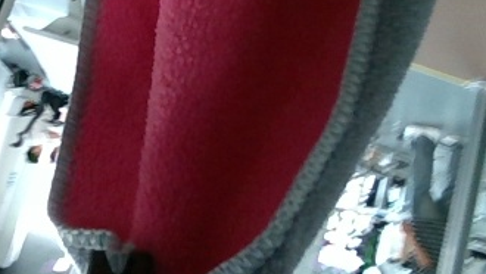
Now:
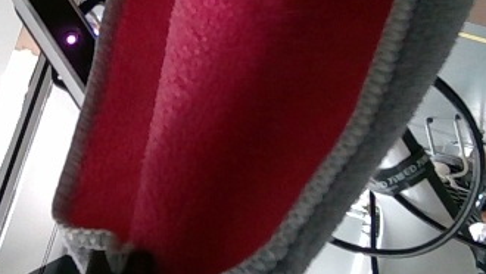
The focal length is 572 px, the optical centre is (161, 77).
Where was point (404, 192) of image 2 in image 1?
hidden
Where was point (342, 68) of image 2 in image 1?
moved
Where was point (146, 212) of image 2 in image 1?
moved
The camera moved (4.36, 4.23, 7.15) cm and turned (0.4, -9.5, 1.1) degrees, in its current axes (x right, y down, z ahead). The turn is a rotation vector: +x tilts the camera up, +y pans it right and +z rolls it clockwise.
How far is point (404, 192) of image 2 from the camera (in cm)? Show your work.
Same point in image 1: hidden, so can't triangulate
Depth ≈ 52.8 cm
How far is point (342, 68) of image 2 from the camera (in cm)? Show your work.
Same point in image 1: it moved, so can't triangulate
Depth ≈ 15.0 cm
